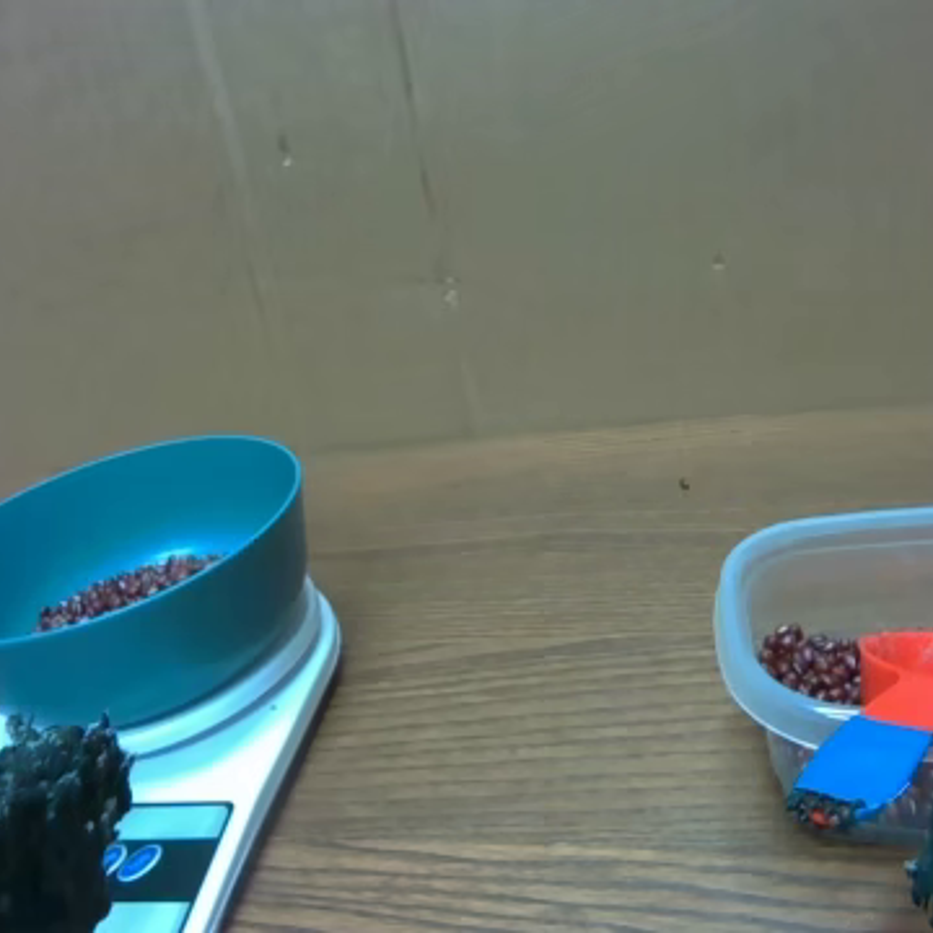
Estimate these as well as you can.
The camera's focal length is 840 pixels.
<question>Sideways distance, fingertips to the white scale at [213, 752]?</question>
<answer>left: 5.3 in</answer>
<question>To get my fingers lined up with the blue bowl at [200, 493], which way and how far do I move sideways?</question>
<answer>left: 7.0 in</answer>
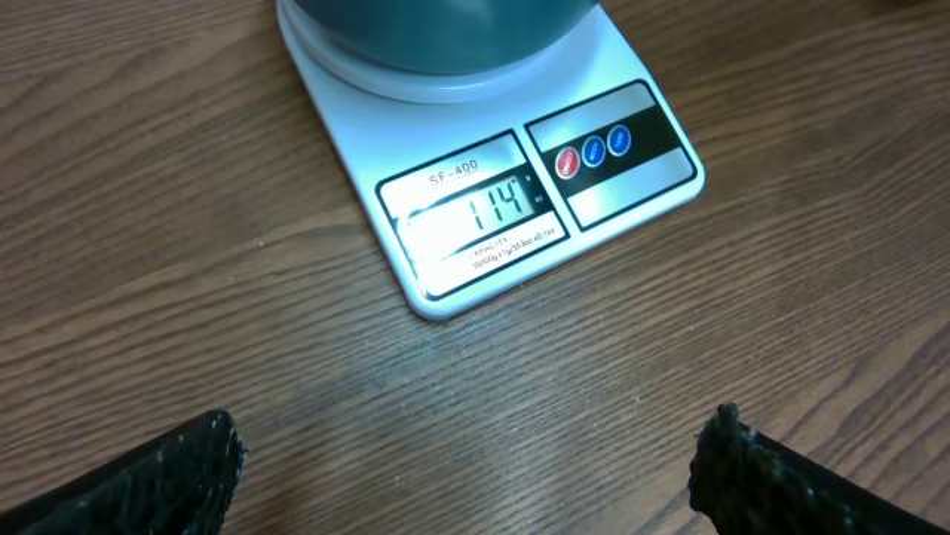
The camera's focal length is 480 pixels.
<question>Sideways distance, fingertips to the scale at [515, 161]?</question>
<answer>right: 0.7 in</answer>
